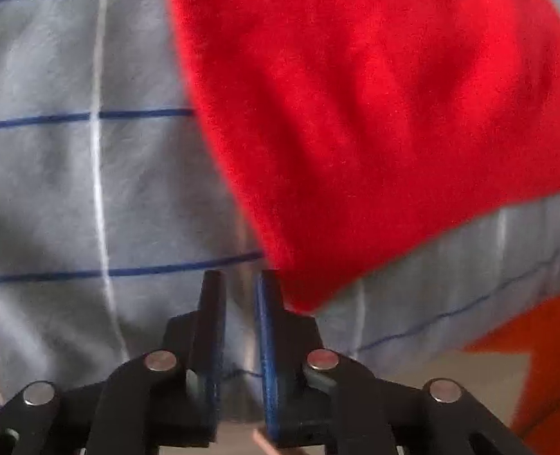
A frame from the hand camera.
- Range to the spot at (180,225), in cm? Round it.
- 14 cm.
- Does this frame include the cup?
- No.
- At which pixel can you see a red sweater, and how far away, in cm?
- (372,65), 17 cm
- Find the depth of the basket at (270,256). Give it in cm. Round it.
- No basket in view, so I can't say.
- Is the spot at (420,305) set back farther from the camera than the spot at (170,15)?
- Yes.
